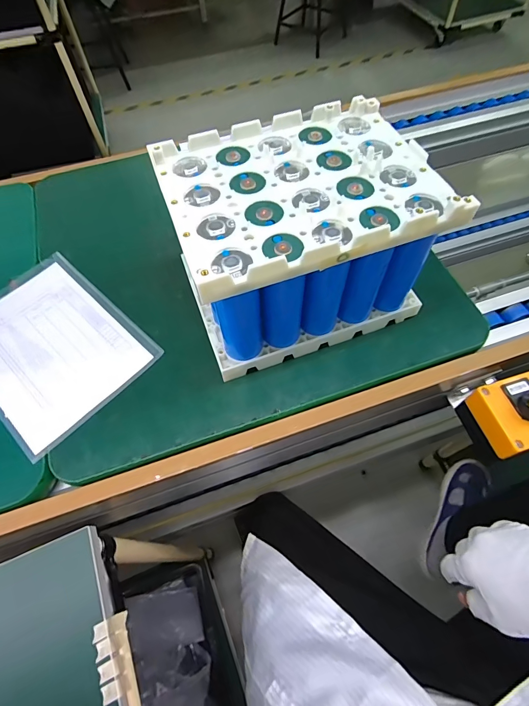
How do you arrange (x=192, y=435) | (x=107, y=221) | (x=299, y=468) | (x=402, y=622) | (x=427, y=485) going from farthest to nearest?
(x=427, y=485)
(x=299, y=468)
(x=107, y=221)
(x=402, y=622)
(x=192, y=435)

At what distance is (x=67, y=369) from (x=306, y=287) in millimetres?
280

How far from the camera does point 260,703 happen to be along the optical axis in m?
0.365

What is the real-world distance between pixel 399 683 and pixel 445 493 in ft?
1.556

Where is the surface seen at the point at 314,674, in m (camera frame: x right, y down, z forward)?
(0.048, 0.307, 0.348)

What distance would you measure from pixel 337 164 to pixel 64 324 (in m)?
0.352

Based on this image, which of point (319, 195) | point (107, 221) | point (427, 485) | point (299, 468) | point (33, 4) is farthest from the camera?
point (33, 4)

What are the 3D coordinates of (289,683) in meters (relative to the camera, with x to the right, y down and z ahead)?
(0.024, 0.319, 0.350)

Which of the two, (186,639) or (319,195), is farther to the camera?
(186,639)

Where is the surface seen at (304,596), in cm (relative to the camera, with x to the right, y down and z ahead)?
(4.6, 28.2, 42.0)

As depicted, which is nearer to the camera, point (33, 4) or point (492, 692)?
point (492, 692)

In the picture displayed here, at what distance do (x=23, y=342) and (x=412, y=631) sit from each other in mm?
542

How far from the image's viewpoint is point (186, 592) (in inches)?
31.99

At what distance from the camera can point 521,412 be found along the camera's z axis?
36.6 cm

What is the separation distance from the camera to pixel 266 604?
0.430 metres

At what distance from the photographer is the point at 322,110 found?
359mm

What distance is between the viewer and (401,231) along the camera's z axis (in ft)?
0.923

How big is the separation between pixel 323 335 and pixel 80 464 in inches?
10.87

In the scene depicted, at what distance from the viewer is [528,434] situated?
36.5 centimetres

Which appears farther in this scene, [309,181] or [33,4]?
[33,4]

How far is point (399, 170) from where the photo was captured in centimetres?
32.7

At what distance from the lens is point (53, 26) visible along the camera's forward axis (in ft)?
4.191

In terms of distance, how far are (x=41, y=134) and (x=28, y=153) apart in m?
0.134
